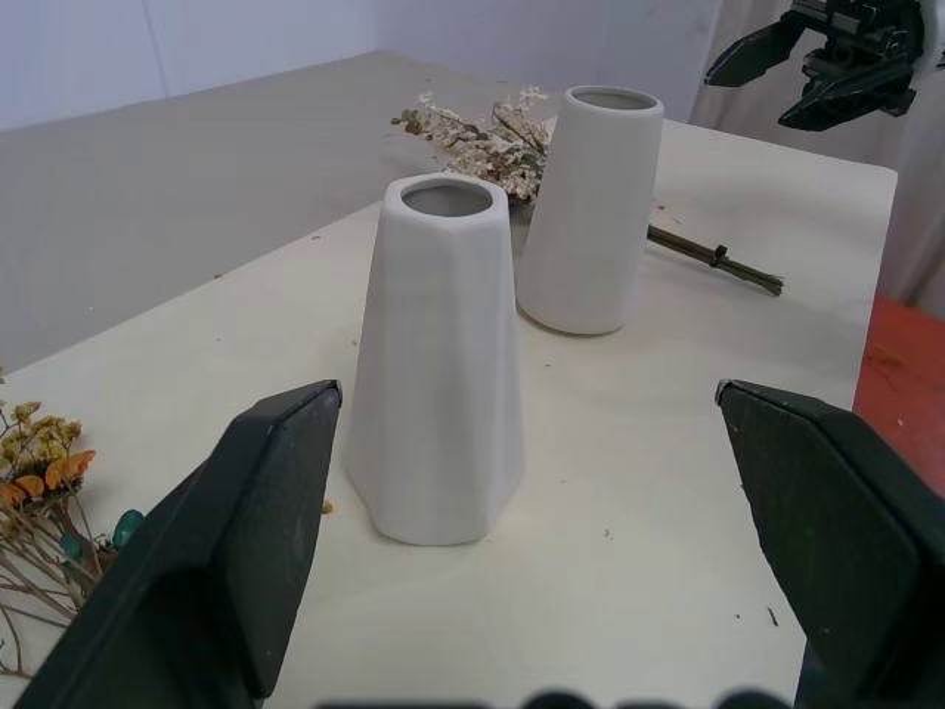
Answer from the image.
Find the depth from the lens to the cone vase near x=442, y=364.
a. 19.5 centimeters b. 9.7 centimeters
a

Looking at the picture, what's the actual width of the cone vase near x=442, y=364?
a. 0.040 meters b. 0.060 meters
b

